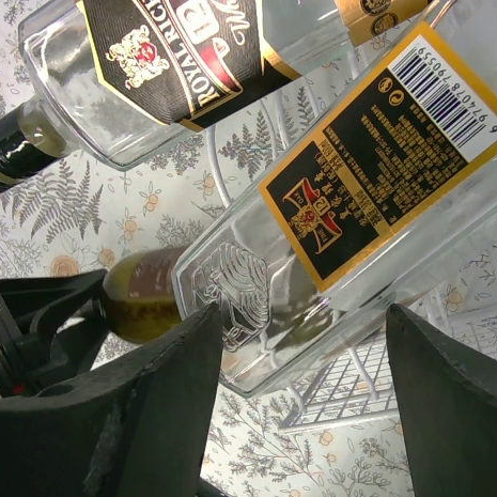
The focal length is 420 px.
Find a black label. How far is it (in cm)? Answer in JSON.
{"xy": [188, 59], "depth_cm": 14.8}
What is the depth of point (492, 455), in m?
0.06
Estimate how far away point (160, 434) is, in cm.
8.6
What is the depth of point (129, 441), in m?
0.07
